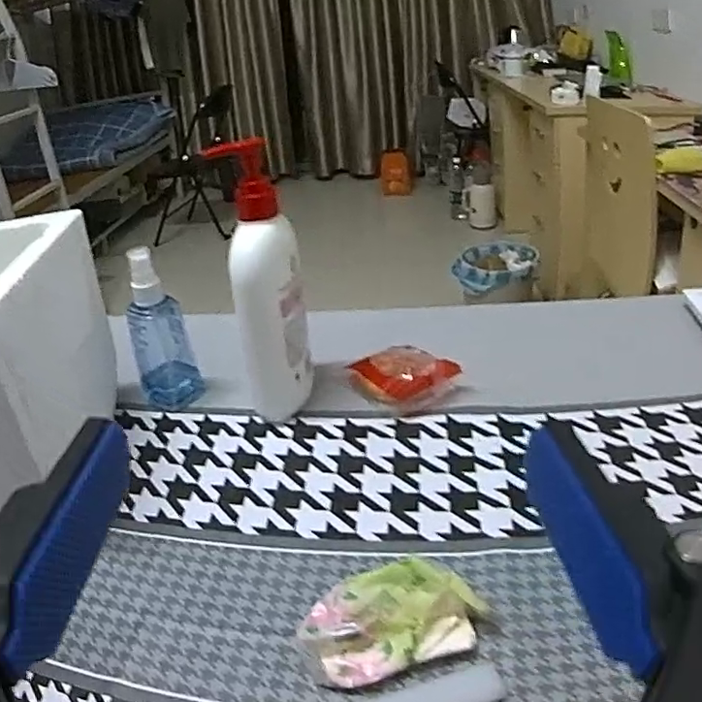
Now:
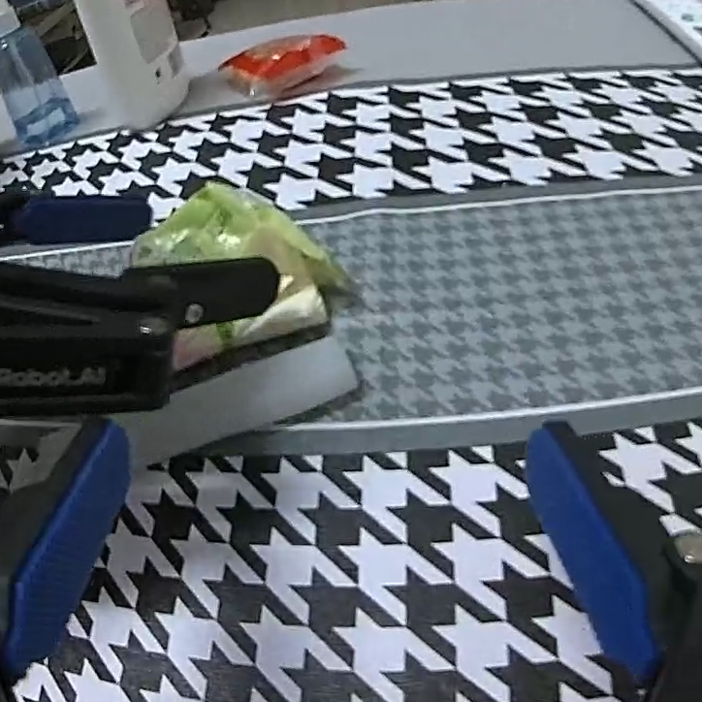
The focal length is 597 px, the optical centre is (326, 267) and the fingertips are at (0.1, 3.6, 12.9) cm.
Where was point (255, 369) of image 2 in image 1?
[433, 686]
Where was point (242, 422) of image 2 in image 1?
out of view
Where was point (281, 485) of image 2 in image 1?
out of view
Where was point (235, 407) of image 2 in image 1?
out of view
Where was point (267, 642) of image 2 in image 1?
out of view
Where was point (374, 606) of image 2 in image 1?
out of view
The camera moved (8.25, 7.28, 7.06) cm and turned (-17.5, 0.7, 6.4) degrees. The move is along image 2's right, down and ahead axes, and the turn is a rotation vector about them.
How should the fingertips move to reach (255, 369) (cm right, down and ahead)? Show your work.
In image 1: (433, 686)
Lens distortion: too large to triangulate
Estimated depth ~ 18.4 cm
Right of the camera = (x - centre x) * depth / focal length = (255 - 326) * 18.4 / 597 = -2.2 cm
Down from the camera = (y - centre y) * depth / focal length = (369 - 267) * 18.4 / 597 = 3.1 cm
From the fingertips = (right, down, depth) - fingertips = (-2.2, 3.1, 18.4) - (0.1, 3.6, 12.9) = (-2.3, -0.5, 5.5) cm
Would the fingertips close on that exact spot? no
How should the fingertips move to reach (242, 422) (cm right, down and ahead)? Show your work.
In image 1: out of view, so can't triangulate
Estimated depth ~ 17.5 cm
Right of the camera ~ -2.5 cm
Down from the camera ~ 4.7 cm
From the fingertips = (right, down, depth) - fingertips = (-2.5, 4.7, 17.5) - (0.1, 3.6, 12.9) = (-2.6, 1.1, 4.6) cm
Would the fingertips close on that exact spot? no
